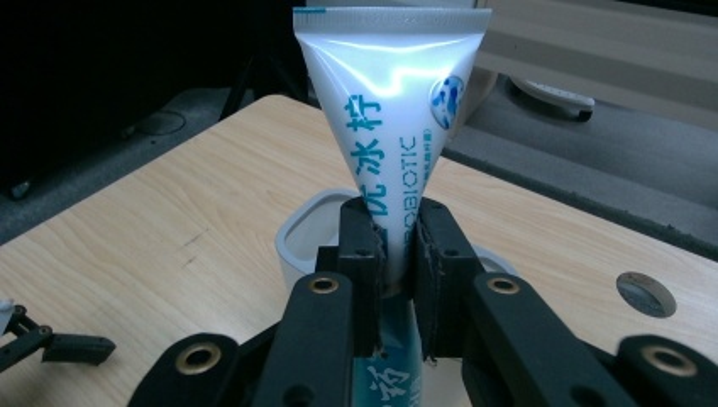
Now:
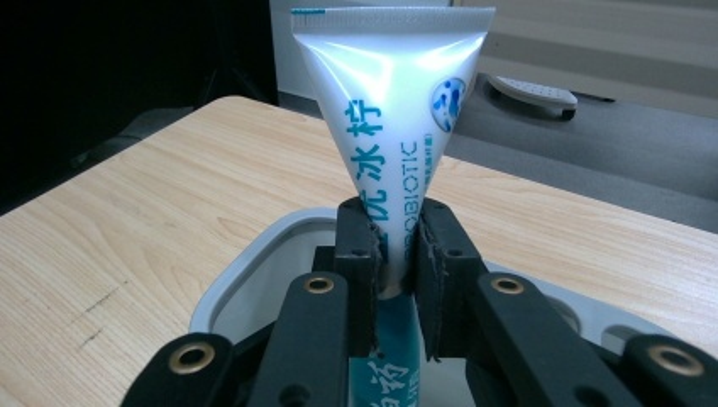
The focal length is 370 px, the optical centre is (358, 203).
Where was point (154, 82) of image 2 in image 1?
[196, 63]
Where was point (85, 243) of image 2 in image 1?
[177, 202]
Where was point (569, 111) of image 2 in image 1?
[586, 112]
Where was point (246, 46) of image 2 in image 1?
[281, 34]
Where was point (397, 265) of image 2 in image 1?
moved
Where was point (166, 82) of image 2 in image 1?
[206, 64]
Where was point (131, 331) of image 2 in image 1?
[214, 259]
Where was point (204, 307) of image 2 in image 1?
[281, 233]
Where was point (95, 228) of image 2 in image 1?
[183, 192]
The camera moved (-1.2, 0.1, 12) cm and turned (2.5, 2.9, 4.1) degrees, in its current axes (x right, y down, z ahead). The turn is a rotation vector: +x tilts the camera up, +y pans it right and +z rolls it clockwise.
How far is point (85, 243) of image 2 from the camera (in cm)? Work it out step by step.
Match in image 1: (177, 202)
Lens distortion: small
Without the rotation = (177, 202) rotated by (-2.5, -2.9, -4.1) degrees = (154, 232)
Parallax in x = 154 - 85 = 69 px
Pixels from centre = 154 - 358 = -204 px
Depth = (focal length * move right - pixels from centre * move ahead) / parallax = (370 * (-1.2) - (-204) * 12) / 69 = (-444 - (-2448)) / 69 = 2004 / 69 = 29.0 cm
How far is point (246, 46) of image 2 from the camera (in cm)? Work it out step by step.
Match in image 1: (281, 34)
Lens distortion: small
Without the rotation = (281, 34) rotated by (-2.5, -2.9, -4.1) degrees = (252, 58)
Parallax in y = 58 - 46 = 12 px
Pixels from centre = 58 - 203 = -145 px
Depth = (focal length * move down - pixels from centre * move ahead) / parallax = (370 * 0.1 - (-145) * 12) / 12 = (37 - (-1740)) / 12 = 1777 / 12 = 148.1 cm
